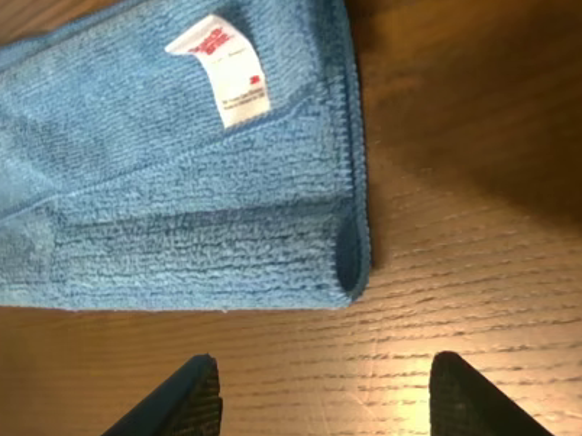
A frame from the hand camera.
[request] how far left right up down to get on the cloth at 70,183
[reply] 10.6 cm to the left, 0.2 cm up
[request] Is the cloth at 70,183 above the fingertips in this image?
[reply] yes
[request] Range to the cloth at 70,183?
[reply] 19.9 cm
